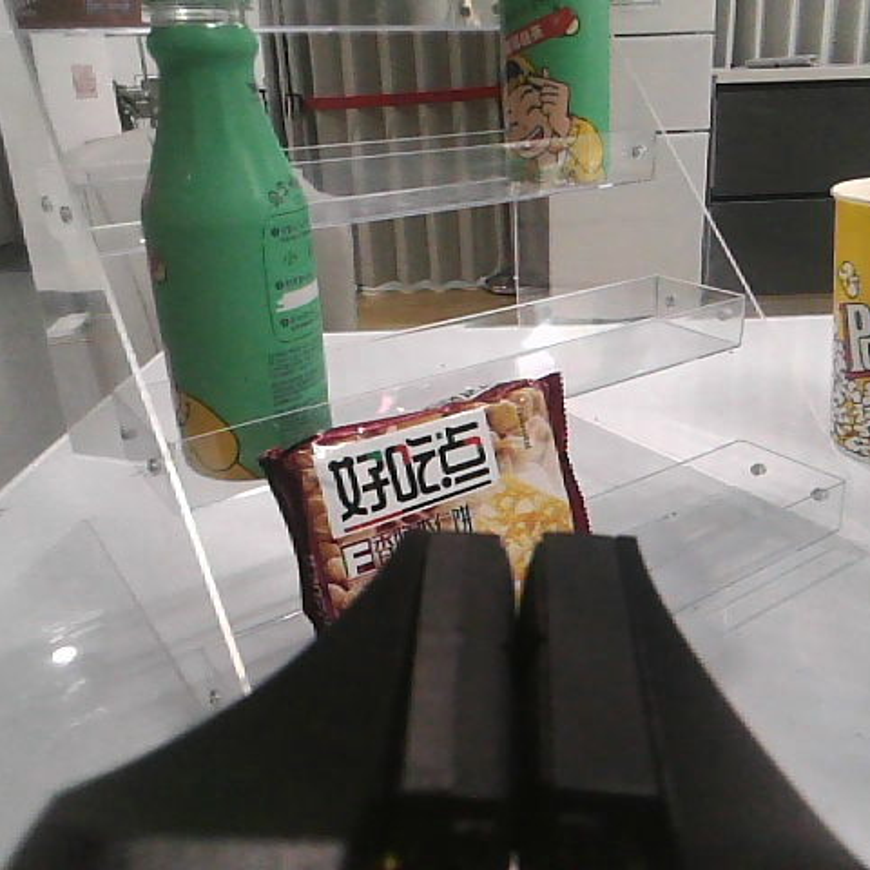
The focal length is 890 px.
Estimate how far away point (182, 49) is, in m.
0.329
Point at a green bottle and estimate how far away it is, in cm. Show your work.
Location: (231, 236)
Edges: (146, 247), (309, 226)
Size in the image = √((309 − 146)² + (247 − 226)²) = 164 px
Actual size ≈ 6.3 cm
Depth = focal length × actual size ÷ size in the image = 890 × 6.3 ÷ 164 = 34.2 cm
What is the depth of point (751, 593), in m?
0.468
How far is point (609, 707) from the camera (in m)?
0.079
